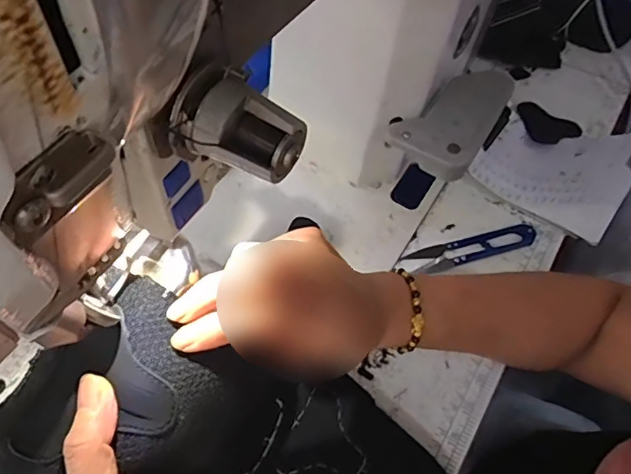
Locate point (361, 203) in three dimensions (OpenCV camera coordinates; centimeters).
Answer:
(4.3, -3.1, 49.0)

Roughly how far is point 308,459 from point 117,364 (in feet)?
0.604

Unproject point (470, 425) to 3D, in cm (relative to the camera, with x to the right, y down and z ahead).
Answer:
(11.5, 14.0, 39.5)

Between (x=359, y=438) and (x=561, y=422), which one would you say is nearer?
(x=359, y=438)

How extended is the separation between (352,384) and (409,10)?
266 millimetres

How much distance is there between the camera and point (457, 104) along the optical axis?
43.0cm

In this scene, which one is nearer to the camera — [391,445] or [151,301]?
[151,301]

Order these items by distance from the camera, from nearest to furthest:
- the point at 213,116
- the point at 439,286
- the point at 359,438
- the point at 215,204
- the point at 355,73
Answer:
the point at 213,116, the point at 439,286, the point at 359,438, the point at 355,73, the point at 215,204

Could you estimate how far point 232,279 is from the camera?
0.248 meters

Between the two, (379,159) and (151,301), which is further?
(379,159)

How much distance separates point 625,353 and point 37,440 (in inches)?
13.89

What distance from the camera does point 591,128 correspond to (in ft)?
1.717

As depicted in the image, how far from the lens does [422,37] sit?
38.1 cm

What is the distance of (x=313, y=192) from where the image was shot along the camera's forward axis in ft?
1.630

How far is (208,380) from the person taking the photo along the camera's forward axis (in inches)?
9.54

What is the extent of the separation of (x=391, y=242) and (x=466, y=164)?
10.3cm

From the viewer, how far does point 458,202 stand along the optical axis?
1.628 ft

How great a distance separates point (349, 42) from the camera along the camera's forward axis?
1.285 ft

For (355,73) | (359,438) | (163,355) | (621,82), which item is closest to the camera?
(163,355)

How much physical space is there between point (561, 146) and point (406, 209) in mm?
163

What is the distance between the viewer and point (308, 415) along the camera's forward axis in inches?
15.10

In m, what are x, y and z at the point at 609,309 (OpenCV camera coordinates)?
(0.209, 0.052, 0.380)

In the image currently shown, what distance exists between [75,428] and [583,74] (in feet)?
1.881
